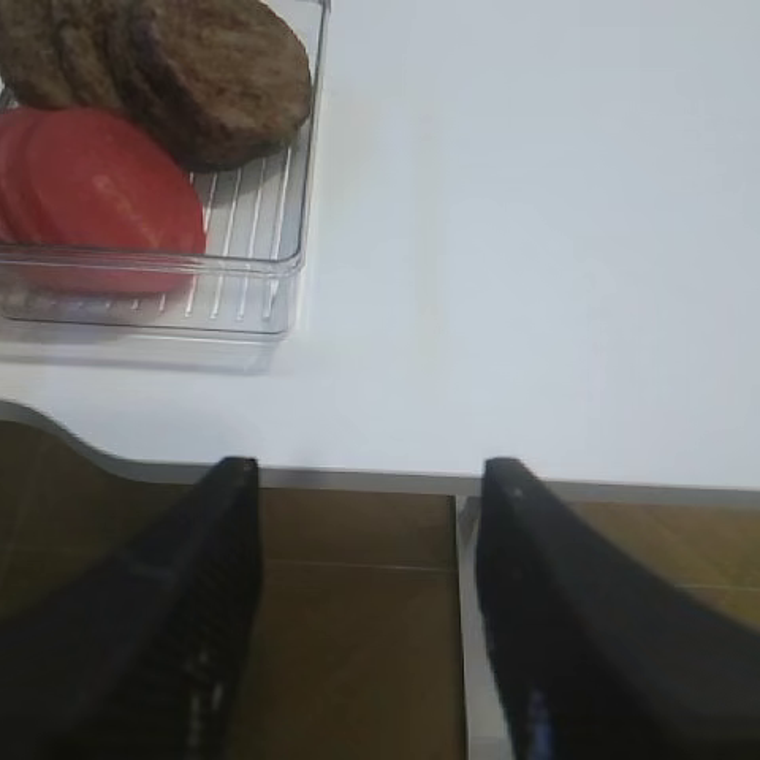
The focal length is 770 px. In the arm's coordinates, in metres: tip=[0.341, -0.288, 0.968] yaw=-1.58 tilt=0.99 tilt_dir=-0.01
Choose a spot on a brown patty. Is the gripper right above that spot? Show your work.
Brown patty: pixel (16, 27)
Going straight down, the gripper lands at: (371, 712)
Error right in the picture ≈ -0.150 m
Error up in the picture ≈ 0.256 m
Picture right, in the arm's axes = (cos(yaw), sin(yaw)) = (cos(-1.58), sin(-1.58)) = (-0.009, -1.000)
Picture up, in the arm's axes = (-sin(yaw), cos(yaw)) = (1.000, -0.009)
Move = error right · picture right + error up · picture up = -0.150 · (-0.009, -1.000) + 0.256 · (1.000, -0.009) = (0.257, 0.148) m
Goal = tip + move = (0.341, -0.288) + (0.257, 0.148) = (0.598, -0.140) m
Distance to move = √(0.257² + 0.148²) = 0.297 m
Lined up (within 0.02 m)? 0.297 ≥ 0.02, so no
